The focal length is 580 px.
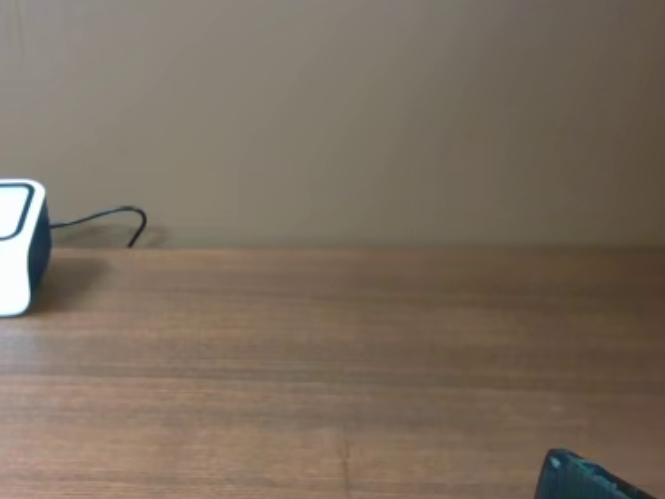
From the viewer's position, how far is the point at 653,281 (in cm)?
59.7

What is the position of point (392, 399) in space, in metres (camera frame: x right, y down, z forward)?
(0.039, 0.103, 0.403)

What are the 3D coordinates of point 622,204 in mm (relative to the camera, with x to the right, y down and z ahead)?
(308, -47, 666)

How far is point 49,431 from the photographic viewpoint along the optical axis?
0.347 meters

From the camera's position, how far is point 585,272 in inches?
24.01

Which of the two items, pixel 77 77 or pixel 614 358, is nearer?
pixel 614 358

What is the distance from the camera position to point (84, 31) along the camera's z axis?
52.9 centimetres

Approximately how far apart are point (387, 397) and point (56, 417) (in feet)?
0.731

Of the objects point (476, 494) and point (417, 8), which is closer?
point (476, 494)

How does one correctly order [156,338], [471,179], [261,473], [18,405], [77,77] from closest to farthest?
1. [261,473]
2. [18,405]
3. [156,338]
4. [77,77]
5. [471,179]

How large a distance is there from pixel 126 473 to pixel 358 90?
0.413 m

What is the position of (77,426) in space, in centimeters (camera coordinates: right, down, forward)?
(-16.4, 11.4, 35.2)

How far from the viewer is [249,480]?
1.073 feet

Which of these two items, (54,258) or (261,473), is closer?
(261,473)

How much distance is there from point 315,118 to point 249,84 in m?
0.074

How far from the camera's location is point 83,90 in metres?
0.550

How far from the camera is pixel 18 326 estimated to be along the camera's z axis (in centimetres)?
45.3

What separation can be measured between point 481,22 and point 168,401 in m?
0.445

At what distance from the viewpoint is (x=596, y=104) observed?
61.7 cm

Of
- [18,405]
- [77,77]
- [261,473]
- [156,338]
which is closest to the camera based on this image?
[261,473]

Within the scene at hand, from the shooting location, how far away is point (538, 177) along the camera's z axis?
0.643 meters

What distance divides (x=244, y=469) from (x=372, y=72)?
1.305ft

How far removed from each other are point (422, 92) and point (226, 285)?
10.67 inches
